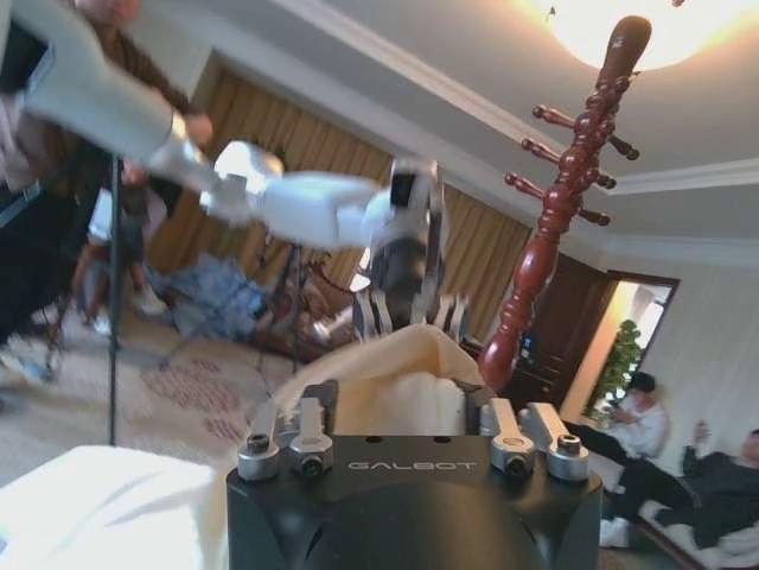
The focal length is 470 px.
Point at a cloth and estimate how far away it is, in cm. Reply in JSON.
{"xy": [642, 438], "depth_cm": 377.2}
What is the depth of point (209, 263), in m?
3.91
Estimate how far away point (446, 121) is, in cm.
405.6
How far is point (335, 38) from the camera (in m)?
3.39
